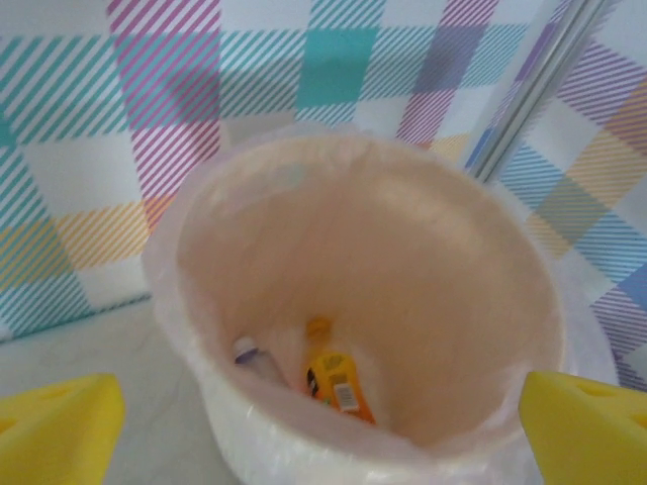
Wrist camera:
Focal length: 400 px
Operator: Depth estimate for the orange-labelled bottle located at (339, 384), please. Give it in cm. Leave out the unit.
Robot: 42.8
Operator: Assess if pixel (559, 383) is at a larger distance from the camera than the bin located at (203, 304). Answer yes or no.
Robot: no
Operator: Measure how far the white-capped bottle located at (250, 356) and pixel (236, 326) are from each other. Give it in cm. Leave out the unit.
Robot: 4.6
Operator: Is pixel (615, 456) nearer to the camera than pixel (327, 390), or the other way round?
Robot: pixel (615, 456)
